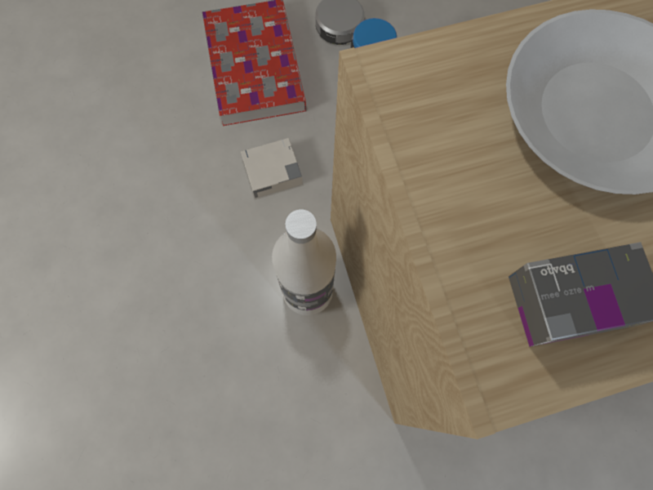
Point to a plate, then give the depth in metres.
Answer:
(588, 98), 0.429 metres

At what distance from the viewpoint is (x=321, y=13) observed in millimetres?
912

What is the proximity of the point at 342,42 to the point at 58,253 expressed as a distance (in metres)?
0.58

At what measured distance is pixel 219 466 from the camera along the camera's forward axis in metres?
0.73

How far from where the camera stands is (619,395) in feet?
2.50

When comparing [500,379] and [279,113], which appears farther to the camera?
[279,113]

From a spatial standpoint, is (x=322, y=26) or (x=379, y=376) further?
(x=322, y=26)

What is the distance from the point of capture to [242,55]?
88.8cm

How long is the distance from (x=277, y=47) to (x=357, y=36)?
160mm

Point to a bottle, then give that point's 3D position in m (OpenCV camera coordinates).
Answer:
[304,264], at (-0.024, 0.021, 0.581)

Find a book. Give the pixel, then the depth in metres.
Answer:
(253, 62), 0.884 metres

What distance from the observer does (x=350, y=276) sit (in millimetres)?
782

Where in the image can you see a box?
(584,293)

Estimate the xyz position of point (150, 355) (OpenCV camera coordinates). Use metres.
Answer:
(-0.256, 0.161, 0.772)

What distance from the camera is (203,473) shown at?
2.384 feet

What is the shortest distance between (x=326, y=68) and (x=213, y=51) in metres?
0.19

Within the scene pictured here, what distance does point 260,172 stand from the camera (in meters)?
0.83

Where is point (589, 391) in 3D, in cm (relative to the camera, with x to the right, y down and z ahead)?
(18.1, 10.1, 36.5)

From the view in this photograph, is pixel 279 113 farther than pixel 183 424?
Yes

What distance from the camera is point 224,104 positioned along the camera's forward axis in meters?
0.86

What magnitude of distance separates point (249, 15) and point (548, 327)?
2.542ft
